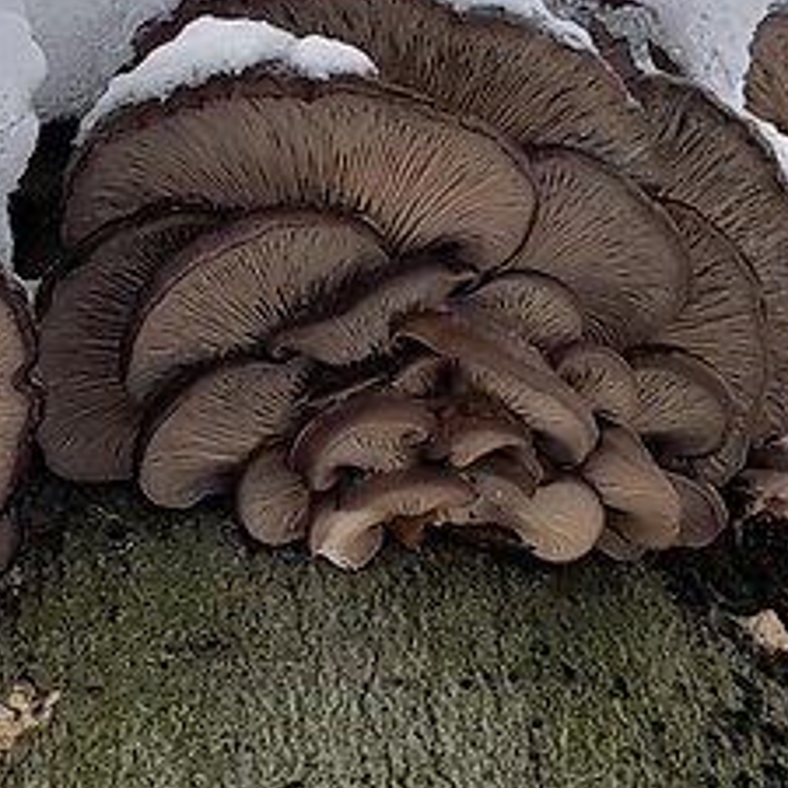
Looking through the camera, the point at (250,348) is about 53 centimetres away.
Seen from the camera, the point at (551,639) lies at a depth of 52 centimetres.
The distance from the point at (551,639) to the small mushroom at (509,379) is 5 centimetres.
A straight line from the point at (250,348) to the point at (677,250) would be 8 centimetres long.
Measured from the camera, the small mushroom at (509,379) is 51 centimetres away.
